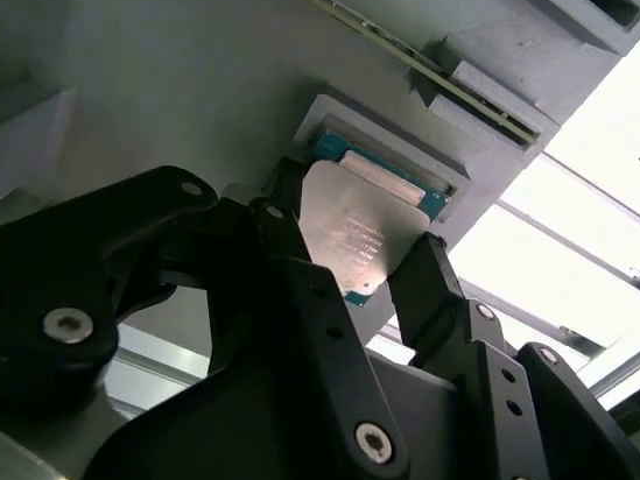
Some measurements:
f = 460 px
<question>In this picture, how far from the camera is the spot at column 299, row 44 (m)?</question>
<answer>0.138m</answer>
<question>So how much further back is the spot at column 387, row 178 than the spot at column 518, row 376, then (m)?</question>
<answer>0.045m</answer>
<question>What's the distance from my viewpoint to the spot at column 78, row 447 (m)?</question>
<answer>0.057m</answer>
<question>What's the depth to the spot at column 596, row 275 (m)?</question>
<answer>0.189m</answer>
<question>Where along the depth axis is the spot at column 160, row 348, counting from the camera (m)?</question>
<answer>0.218m</answer>
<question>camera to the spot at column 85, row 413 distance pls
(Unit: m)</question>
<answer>0.062m</answer>
